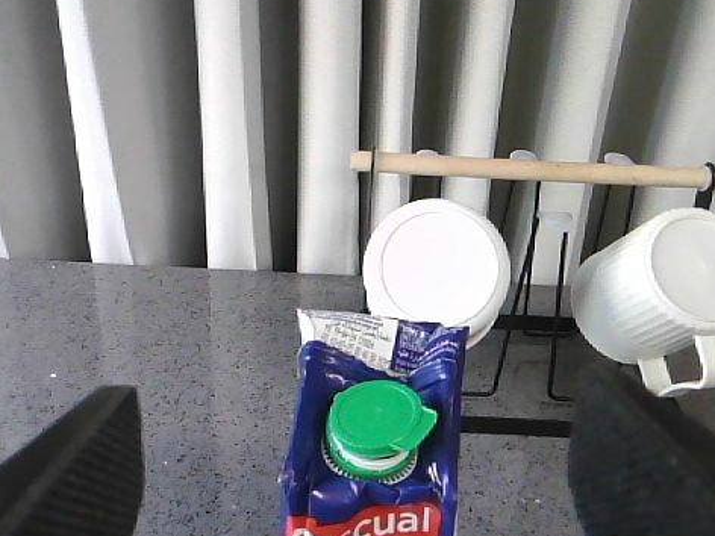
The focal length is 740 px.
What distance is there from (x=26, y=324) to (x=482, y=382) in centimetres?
36.3

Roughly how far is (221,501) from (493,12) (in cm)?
39.3

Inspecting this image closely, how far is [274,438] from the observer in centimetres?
50.4

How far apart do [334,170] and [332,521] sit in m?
0.425

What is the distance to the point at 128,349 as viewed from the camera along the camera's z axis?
58.4cm

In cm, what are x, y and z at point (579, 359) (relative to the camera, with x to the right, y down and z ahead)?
(17.3, 7.1, 58.0)

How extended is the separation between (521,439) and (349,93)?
0.294 meters

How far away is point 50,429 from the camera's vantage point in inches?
3.58

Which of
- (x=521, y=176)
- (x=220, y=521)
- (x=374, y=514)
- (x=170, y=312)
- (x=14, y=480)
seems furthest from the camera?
(x=170, y=312)

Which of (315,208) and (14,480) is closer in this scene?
(14,480)

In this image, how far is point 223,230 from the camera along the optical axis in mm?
667

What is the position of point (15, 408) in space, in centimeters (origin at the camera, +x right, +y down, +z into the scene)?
(-23.4, 9.5, 52.4)

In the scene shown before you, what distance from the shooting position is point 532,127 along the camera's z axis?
0.639m

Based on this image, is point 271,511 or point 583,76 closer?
point 271,511

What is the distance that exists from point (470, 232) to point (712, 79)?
295mm

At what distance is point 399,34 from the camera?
1.831 feet

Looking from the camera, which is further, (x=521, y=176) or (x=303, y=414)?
(x=521, y=176)

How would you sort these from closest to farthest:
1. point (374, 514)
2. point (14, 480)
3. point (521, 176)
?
point (14, 480) → point (374, 514) → point (521, 176)

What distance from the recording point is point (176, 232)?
2.270 feet

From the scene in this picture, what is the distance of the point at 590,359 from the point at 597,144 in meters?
0.179

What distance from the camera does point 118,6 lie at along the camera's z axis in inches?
22.68

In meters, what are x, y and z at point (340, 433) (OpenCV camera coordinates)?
(-0.005, 0.052, 0.238)

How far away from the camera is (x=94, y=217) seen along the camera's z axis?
0.670m
